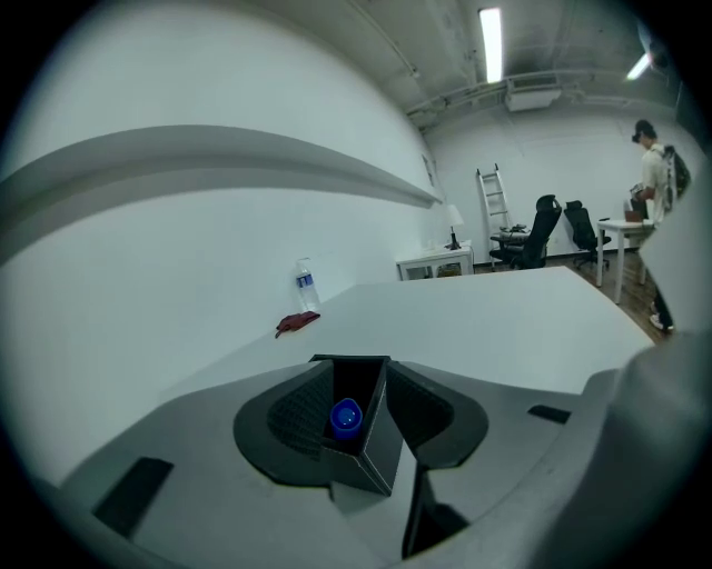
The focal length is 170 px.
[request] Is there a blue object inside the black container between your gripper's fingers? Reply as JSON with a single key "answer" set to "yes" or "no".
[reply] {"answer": "yes"}
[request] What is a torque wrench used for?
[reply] A torque wrench is used to tighten bolts or nuts to a specific torque.
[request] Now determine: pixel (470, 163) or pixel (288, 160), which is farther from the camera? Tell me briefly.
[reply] Farther: pixel (470, 163)
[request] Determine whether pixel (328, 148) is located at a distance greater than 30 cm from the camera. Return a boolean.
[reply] true
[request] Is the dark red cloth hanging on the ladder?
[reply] No, the dark red cloth is lying on the white table.
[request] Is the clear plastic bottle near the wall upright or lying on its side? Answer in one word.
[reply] Upright
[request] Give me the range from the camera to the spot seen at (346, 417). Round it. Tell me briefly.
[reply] Roughly 8 cm from the viewpoint.
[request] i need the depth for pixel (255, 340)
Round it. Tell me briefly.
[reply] 51 cm or so.
